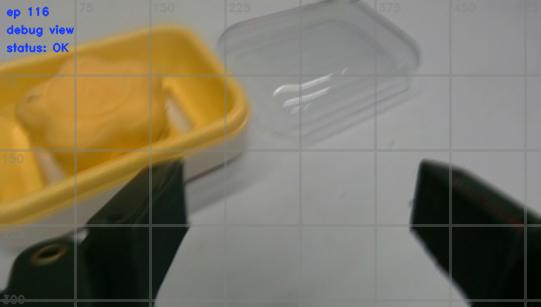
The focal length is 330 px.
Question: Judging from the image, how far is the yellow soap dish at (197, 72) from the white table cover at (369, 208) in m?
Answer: Roughly 0.126 metres

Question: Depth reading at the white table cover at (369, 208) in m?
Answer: Roughly 0.178 metres

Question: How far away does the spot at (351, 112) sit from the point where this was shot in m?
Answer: Roughly 0.221 metres

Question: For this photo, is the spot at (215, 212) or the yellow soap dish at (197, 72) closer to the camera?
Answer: The spot at (215, 212)

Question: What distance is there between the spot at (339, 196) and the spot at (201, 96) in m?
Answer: Roughly 0.099 metres

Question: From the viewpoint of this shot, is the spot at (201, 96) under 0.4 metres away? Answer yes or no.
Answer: Yes

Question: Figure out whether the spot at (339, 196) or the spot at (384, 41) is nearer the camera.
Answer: The spot at (339, 196)

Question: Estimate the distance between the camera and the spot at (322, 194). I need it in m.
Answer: Roughly 0.180 metres

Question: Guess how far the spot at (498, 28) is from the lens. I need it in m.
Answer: Roughly 0.310 metres

